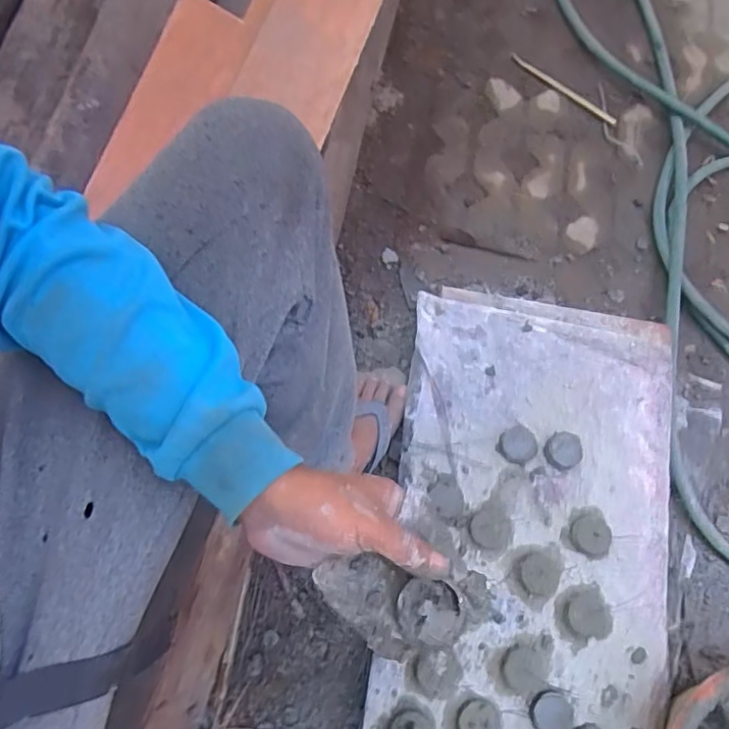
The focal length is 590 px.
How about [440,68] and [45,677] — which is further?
[440,68]

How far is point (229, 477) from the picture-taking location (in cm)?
35.1

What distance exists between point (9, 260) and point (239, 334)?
0.449 ft

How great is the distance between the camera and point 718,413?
77.8cm

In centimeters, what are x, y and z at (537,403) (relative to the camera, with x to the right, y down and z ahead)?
(21.9, 4.9, 72.2)

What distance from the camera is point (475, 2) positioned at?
3.246 ft

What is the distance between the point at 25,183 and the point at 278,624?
55.3 cm

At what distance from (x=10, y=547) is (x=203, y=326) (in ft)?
0.600

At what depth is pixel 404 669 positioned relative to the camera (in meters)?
0.634

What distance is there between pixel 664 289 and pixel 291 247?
0.614 metres

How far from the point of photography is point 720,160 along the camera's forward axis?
87.7 centimetres

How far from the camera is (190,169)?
40.3 centimetres

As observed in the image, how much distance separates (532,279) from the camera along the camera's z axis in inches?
33.33

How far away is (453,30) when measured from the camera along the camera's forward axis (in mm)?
983

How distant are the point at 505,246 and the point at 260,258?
54.1 cm

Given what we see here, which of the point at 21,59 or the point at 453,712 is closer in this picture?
the point at 453,712

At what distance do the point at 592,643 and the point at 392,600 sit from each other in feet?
1.241

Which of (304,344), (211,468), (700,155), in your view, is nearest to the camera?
(211,468)

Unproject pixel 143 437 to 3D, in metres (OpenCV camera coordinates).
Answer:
(-0.133, 0.045, 0.367)

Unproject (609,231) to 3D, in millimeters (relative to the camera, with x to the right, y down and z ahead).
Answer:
(372, -201, 868)

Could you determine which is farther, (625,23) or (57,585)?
(625,23)

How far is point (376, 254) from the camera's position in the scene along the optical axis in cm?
86.9

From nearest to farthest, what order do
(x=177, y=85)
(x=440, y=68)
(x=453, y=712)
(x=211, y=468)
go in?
(x=211, y=468)
(x=453, y=712)
(x=177, y=85)
(x=440, y=68)
